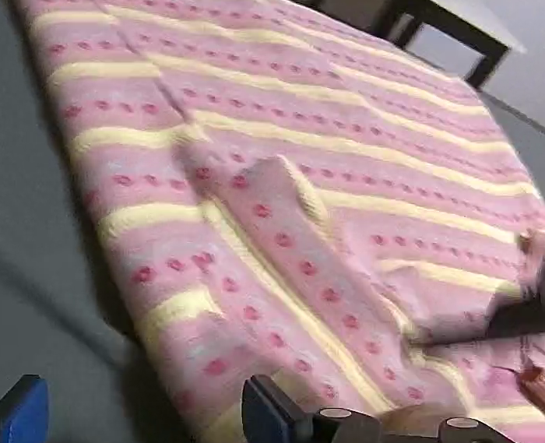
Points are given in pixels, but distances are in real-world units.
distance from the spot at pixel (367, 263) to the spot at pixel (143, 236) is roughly 14.5 cm
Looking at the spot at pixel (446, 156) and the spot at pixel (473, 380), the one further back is the spot at pixel (446, 156).
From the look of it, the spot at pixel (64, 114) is 28.1 cm from the camera.
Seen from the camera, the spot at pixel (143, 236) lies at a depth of 24.5 cm.
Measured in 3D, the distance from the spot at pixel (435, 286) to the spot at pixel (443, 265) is 2.5 cm.
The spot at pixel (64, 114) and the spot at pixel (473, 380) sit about 26.6 cm from each other.
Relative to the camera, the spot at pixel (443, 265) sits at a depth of 38.0 cm.
